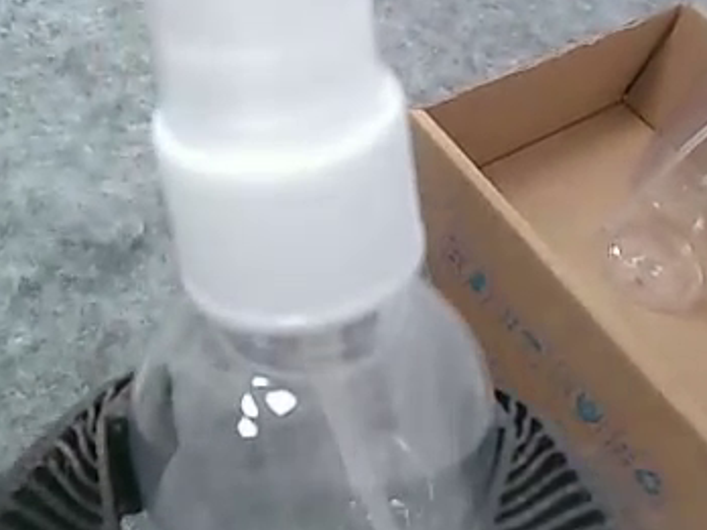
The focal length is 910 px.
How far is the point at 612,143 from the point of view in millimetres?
359

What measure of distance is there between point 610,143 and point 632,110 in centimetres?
2.5

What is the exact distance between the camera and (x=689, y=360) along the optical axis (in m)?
0.30

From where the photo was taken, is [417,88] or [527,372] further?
[417,88]

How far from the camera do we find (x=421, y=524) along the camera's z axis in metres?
0.11

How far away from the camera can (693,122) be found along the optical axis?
0.29 m

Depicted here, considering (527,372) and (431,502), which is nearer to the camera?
(431,502)

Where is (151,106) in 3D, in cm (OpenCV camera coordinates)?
(-6.8, -5.3, 30.4)

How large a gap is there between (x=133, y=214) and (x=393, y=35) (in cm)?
14.2

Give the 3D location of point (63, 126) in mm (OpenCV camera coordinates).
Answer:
(-92, -44, 289)

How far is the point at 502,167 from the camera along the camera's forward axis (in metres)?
0.33

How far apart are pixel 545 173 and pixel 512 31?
0.281 ft

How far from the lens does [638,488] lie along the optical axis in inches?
9.30

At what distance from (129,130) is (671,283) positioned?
190 mm

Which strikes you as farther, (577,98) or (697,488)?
(577,98)

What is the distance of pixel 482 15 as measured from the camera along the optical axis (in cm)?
39.0

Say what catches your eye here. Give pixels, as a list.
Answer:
- clear bottle (301, 415)

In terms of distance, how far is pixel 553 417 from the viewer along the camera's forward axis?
0.25 metres
